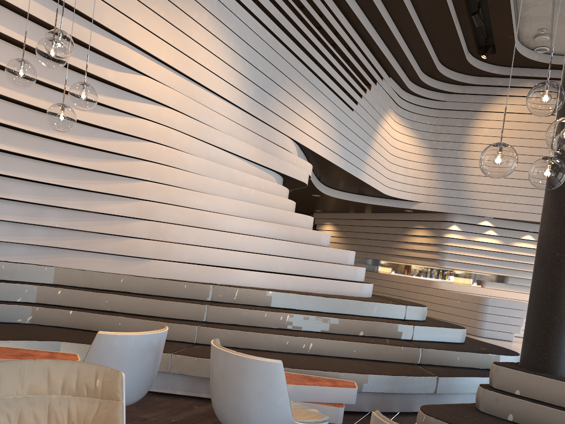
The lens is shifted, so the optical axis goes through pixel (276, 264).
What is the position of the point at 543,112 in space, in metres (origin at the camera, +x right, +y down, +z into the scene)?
(1.29, -0.74, 2.35)

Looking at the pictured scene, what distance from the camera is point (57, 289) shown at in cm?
438

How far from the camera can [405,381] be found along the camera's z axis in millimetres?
4323

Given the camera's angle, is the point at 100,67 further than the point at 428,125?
No

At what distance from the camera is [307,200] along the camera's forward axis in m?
12.6

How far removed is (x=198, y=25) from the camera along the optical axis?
4764 millimetres

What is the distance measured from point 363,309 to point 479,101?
795 cm

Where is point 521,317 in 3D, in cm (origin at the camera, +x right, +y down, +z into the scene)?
(547, 117, 1088)

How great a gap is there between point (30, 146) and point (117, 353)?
2.18 metres

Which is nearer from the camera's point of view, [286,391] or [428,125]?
[286,391]

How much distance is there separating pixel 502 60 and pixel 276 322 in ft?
29.0

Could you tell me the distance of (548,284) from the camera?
3.45m

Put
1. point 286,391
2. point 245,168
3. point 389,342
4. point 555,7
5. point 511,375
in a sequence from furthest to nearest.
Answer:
point 555,7 → point 245,168 → point 389,342 → point 511,375 → point 286,391

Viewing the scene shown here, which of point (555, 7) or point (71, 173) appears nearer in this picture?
point (71, 173)

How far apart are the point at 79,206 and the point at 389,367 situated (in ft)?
10.4

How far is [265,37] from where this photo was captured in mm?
5832

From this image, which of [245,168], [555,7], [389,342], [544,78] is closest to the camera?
[389,342]

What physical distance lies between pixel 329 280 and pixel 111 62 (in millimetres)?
3026

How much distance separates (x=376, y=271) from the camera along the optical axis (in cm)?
1407

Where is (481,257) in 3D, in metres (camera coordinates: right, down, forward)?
(4.99, -0.17, 11.87)

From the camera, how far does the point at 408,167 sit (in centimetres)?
1118

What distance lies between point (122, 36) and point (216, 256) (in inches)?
83.2

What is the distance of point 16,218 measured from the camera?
4.12 metres
